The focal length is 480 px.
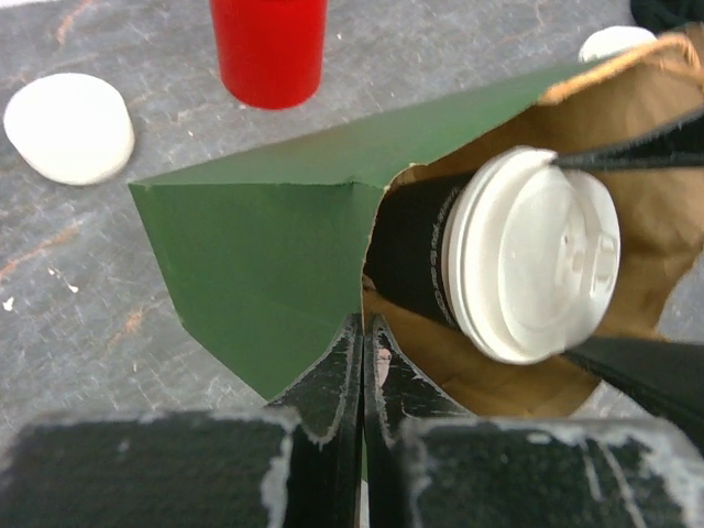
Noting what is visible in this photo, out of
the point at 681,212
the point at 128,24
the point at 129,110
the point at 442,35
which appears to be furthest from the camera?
the point at 442,35

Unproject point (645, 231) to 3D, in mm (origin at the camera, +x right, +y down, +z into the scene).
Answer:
(147, -16, 231)

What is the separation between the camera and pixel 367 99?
51.4cm

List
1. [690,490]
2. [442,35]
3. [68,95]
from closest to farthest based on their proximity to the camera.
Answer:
1. [690,490]
2. [68,95]
3. [442,35]

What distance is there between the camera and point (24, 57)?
47.7cm

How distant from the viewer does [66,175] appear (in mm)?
409

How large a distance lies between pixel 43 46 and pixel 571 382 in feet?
1.840

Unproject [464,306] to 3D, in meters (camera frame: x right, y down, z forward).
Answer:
(0.041, 0.015, 0.172)

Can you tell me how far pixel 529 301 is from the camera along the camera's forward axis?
0.183 meters

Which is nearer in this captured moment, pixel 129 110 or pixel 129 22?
pixel 129 110

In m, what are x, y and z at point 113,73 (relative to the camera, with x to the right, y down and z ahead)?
(-0.238, -0.191, 0.484)

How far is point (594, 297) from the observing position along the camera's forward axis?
7.83 inches

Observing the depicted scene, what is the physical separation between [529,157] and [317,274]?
9.6 cm

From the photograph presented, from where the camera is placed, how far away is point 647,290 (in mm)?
238

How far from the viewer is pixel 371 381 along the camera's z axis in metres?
0.093

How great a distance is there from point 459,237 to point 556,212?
45 mm

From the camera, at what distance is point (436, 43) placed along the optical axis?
560mm

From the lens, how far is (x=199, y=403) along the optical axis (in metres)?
0.378

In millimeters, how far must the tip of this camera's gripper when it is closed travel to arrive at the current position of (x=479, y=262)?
51

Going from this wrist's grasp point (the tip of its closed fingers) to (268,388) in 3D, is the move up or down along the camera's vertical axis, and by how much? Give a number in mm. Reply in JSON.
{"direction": "down", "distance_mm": 36}

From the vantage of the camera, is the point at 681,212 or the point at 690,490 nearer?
the point at 690,490

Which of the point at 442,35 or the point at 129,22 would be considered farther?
the point at 442,35

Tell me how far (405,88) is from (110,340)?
0.387 meters

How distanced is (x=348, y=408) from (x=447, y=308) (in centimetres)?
11.1

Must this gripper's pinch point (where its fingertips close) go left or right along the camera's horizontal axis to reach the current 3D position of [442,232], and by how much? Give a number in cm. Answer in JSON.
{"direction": "right", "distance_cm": 3.1}

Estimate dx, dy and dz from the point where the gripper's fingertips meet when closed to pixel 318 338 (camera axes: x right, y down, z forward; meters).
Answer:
(-0.015, 0.006, 0.011)

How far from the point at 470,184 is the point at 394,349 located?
0.090 metres
